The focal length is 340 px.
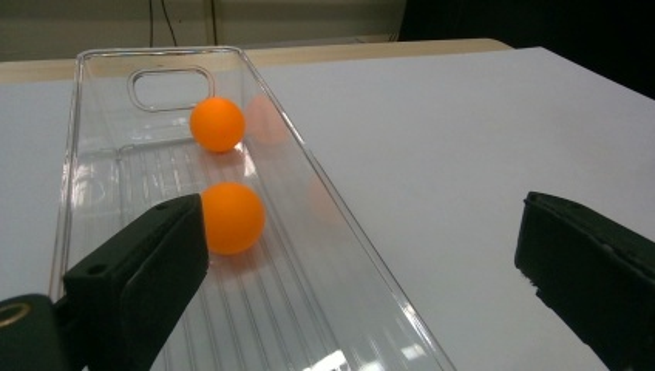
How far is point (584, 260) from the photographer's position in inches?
2.70

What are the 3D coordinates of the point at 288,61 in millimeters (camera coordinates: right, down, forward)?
(-55, -173, 464)

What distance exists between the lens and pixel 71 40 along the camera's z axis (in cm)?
117.8

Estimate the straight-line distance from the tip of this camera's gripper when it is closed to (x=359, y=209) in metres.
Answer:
0.13

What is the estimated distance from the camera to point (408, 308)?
0.623 ft

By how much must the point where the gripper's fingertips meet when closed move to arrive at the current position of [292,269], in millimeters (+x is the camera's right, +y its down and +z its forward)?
(-30, 42, 86)

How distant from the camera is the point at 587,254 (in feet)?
0.22

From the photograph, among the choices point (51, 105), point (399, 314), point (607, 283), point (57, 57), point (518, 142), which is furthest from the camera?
point (57, 57)

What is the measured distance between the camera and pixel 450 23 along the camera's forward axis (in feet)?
4.17

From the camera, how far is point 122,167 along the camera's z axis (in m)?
0.24

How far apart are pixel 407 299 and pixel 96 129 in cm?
24.1

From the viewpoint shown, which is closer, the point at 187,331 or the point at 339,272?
the point at 187,331

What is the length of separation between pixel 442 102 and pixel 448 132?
0.200 ft

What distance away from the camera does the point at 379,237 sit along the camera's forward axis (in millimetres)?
227

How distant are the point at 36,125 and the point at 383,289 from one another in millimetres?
288

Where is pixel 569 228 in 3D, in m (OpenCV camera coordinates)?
(0.052, 0.009, 0.072)

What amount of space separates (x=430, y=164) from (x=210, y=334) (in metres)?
0.22

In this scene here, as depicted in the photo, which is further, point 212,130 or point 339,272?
point 212,130

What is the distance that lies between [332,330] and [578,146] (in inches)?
13.58

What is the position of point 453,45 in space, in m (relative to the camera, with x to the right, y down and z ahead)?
(0.225, -0.250, 0.596)

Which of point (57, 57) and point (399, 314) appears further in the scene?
point (57, 57)

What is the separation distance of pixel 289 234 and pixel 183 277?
14.1 cm

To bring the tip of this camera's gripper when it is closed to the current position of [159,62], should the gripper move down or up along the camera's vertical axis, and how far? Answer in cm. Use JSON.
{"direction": "up", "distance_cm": 9.2}

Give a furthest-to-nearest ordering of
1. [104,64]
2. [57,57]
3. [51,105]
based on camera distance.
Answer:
[57,57]
[51,105]
[104,64]

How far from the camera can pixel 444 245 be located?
23.0 centimetres

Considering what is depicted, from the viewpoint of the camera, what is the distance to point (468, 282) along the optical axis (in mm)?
210

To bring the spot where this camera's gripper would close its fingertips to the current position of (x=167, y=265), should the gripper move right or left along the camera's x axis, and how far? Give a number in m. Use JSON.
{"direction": "left", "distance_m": 0.044}
